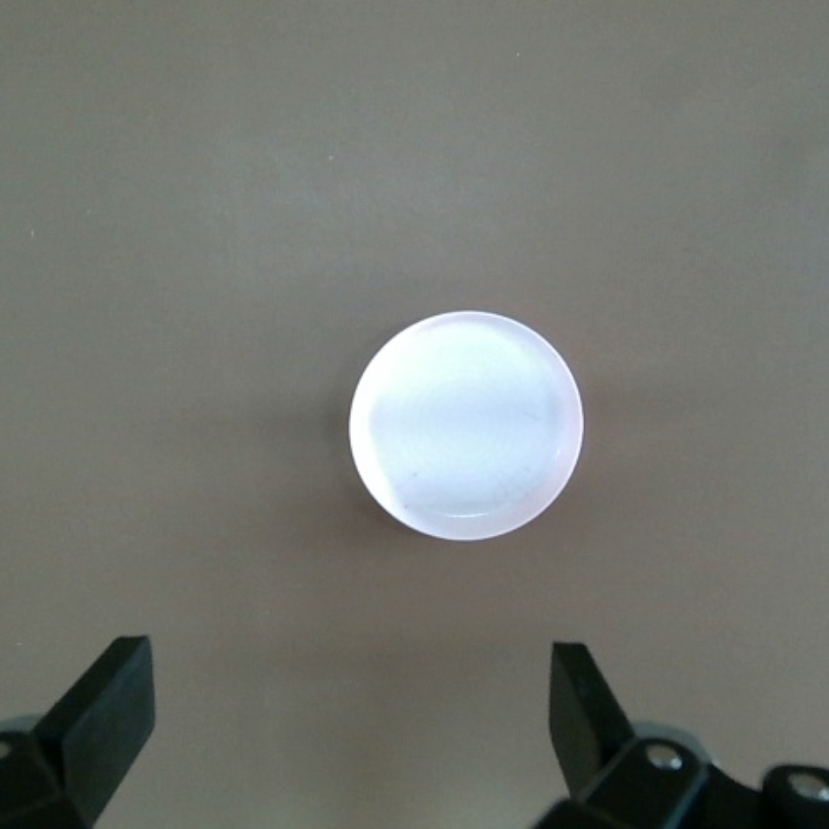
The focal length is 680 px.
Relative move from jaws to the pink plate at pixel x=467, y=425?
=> Looks like 67 millimetres to the right, 3 millimetres up and 391 millimetres forward.
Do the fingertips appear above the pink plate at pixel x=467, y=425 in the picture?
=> No.
